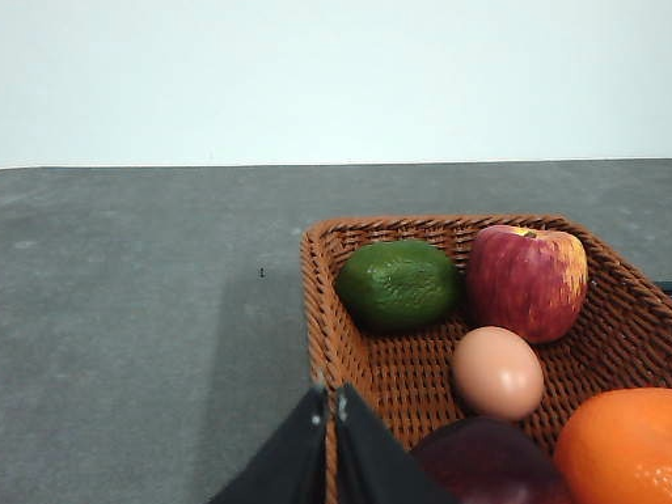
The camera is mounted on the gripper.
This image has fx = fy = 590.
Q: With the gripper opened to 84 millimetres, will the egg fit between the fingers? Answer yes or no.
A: Yes.
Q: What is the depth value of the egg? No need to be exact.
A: 295 millimetres.
